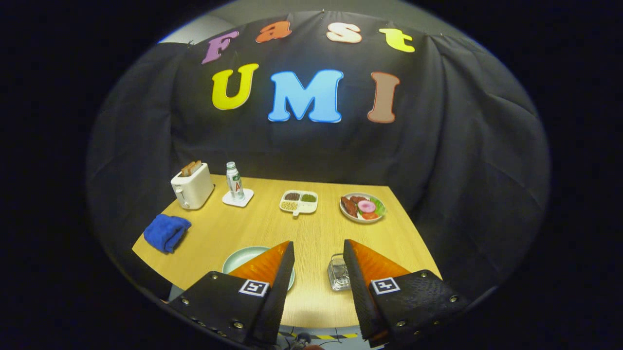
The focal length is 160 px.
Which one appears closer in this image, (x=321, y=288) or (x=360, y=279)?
(x=360, y=279)

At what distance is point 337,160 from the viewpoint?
812mm

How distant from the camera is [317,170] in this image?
85.2cm

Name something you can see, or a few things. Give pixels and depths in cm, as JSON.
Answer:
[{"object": "wooden table", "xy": [272, 228], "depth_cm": 54.3}]

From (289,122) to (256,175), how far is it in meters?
0.399

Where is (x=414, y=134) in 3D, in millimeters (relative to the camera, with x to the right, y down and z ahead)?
(523, -282, 692)

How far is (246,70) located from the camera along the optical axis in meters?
0.571

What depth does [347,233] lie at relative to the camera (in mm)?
541

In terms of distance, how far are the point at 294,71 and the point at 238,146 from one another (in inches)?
21.41

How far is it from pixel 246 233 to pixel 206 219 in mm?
206

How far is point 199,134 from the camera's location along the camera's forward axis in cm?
76.9

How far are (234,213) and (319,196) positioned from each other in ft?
1.337

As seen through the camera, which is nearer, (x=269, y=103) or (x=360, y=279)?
(x=360, y=279)

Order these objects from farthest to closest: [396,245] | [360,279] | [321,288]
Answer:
[396,245], [321,288], [360,279]

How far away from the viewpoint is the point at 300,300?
11.32 inches

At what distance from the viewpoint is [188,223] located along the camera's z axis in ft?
1.497

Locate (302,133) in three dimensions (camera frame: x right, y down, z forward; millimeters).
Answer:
(-63, -271, 752)

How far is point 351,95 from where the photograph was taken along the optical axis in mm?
633
